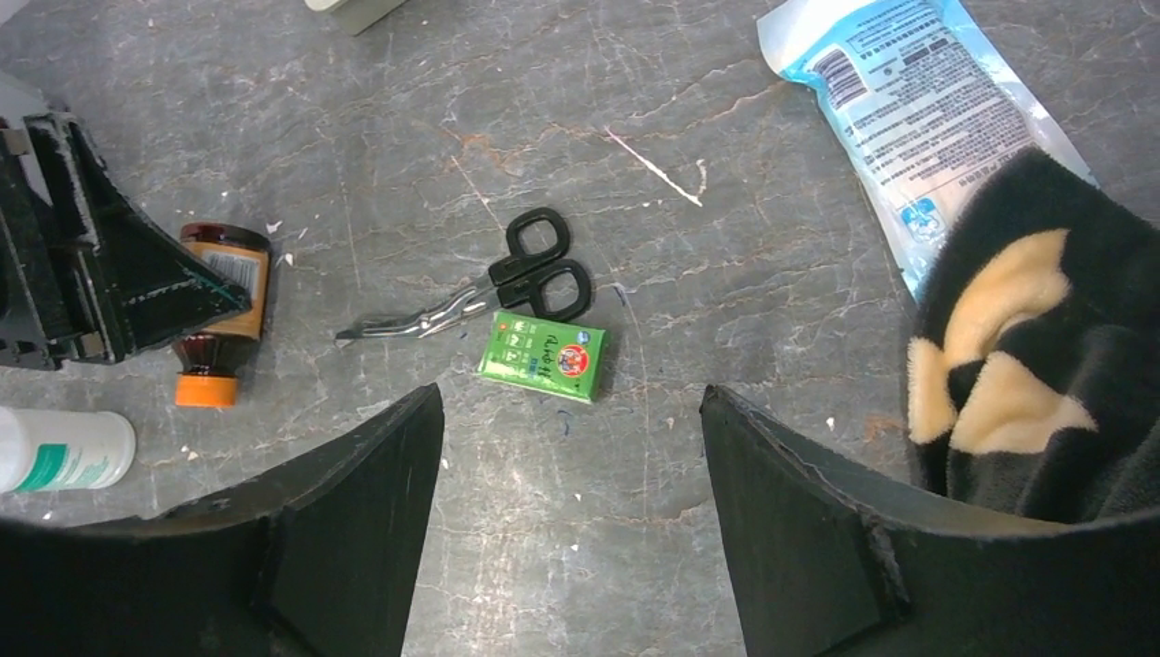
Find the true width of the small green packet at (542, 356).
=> The small green packet at (542, 356) is approximately 3.3 cm in width.
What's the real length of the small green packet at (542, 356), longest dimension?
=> The length of the small green packet at (542, 356) is about 5.5 cm.
